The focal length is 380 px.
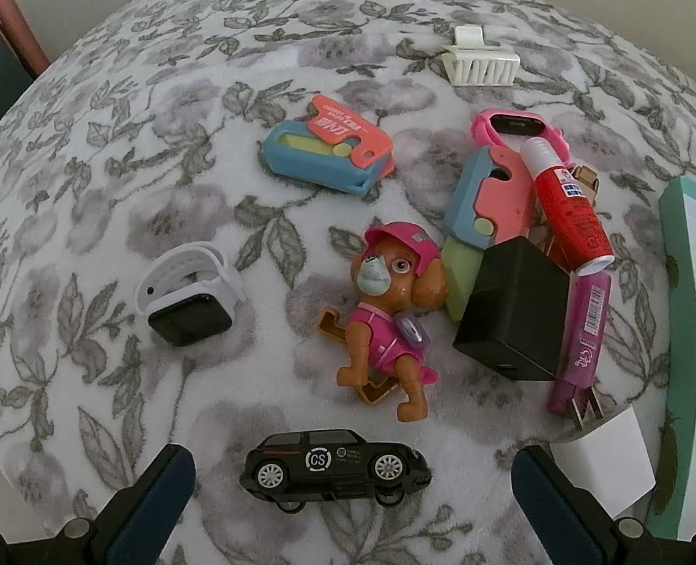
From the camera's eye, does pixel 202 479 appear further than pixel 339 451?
Yes

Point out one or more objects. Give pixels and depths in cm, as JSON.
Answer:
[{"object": "black toy car", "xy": [334, 471], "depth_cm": 12.3}]

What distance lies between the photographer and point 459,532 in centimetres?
13.2

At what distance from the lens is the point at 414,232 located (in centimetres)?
15.7

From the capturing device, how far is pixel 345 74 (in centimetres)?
26.2

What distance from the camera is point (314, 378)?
6.61 inches

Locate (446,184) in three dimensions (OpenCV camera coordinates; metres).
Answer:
(0.056, -0.058, 0.208)

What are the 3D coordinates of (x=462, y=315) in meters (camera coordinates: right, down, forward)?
(0.049, 0.013, 0.156)

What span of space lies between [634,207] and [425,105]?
15.8 centimetres

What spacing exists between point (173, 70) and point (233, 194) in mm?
212

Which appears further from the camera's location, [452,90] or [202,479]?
[452,90]

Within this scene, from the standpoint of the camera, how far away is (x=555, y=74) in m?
0.25

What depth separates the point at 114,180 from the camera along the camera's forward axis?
242 millimetres

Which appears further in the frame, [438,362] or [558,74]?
[558,74]

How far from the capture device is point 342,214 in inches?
8.05

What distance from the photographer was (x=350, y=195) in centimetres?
20.9

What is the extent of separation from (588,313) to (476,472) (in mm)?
96

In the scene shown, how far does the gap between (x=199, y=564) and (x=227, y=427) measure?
2.86 inches
